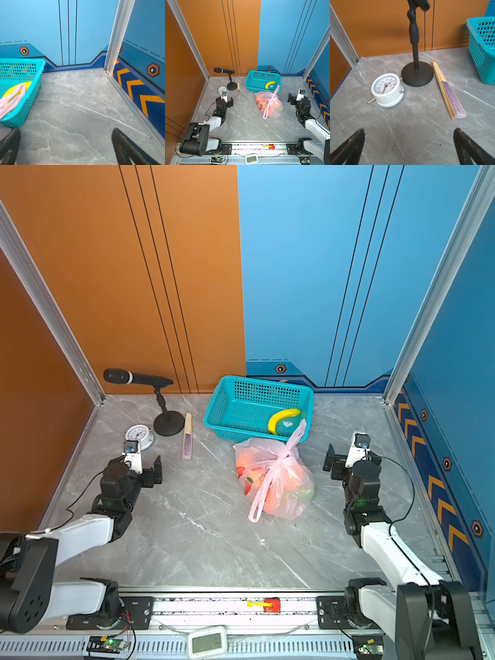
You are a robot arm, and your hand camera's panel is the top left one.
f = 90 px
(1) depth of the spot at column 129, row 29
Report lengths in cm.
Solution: About 43.3 centimeters.
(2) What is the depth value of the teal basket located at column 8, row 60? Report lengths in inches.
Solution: About 13.6 inches.
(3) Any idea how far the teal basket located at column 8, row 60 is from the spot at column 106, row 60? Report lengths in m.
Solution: About 0.503 meters.
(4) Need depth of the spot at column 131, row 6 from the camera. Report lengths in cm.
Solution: About 40.1 centimeters.
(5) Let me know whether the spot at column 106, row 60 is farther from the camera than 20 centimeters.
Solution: Yes.
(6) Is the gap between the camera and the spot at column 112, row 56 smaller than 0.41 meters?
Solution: No.
